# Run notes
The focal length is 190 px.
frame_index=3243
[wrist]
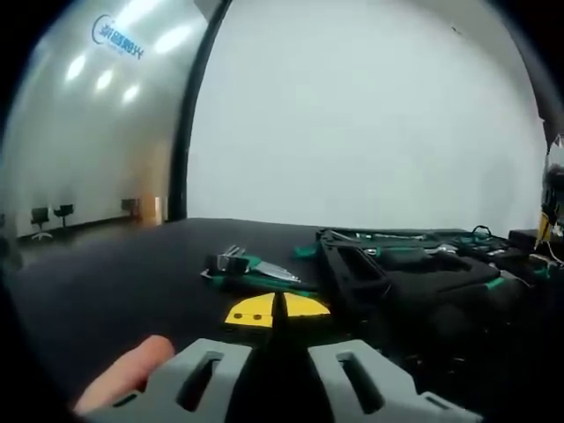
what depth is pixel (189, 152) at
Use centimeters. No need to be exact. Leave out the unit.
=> 63
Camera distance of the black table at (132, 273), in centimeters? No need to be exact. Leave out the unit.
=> 16
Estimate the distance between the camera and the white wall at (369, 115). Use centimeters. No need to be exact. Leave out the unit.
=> 57
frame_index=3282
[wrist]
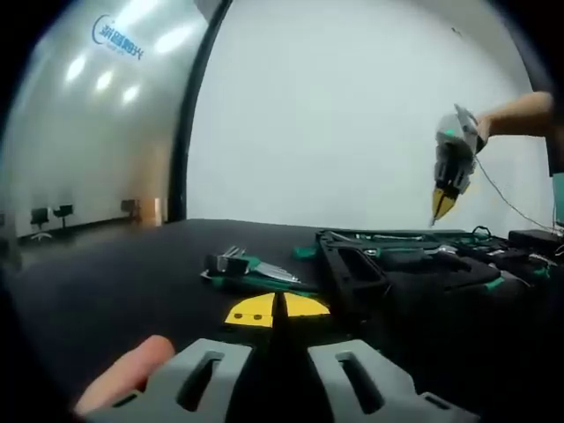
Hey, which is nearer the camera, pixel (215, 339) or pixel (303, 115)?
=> pixel (215, 339)
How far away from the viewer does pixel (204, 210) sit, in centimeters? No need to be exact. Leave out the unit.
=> 65
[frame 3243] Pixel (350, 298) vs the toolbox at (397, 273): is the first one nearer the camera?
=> Yes.
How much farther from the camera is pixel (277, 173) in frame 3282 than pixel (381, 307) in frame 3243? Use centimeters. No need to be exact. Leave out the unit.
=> 51
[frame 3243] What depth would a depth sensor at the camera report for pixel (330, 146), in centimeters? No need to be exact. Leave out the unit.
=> 60
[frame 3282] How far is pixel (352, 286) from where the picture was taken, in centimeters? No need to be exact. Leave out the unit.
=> 14
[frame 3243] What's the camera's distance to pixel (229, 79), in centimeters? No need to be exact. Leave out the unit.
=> 59
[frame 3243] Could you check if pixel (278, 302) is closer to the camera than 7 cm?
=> No.
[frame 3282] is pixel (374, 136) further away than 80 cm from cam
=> No.
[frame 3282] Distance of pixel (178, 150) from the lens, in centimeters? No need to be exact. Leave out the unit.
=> 60
